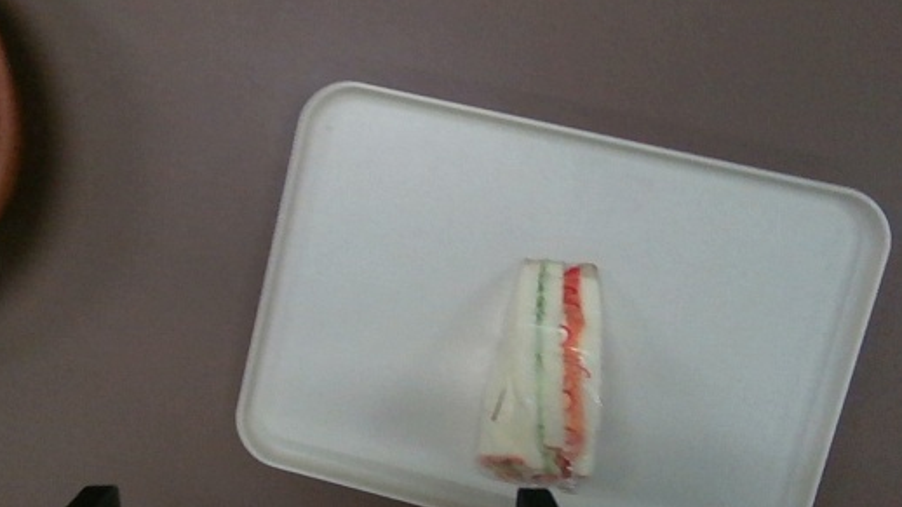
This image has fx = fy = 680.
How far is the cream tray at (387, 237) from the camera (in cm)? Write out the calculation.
True size ≈ 38.7 cm
Edges: (265, 274), (843, 400)
Size in pixels = √((843 - 265)² + (400 - 274)²) = 592 px
Distance from the camera = focal length · true size / size in pixels = 680 · 38.7 / 592 = 44.5 cm
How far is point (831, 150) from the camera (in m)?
0.422
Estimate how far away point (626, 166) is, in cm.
43.6
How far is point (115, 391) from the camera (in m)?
0.486
